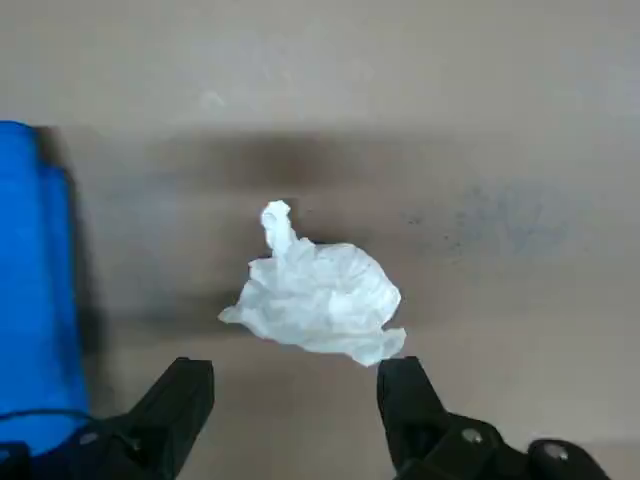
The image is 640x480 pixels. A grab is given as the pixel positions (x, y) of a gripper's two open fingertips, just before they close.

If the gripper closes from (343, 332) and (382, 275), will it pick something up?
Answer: No

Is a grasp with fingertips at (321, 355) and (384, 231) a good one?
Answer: Yes

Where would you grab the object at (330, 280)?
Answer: [[291, 349], [366, 226]]

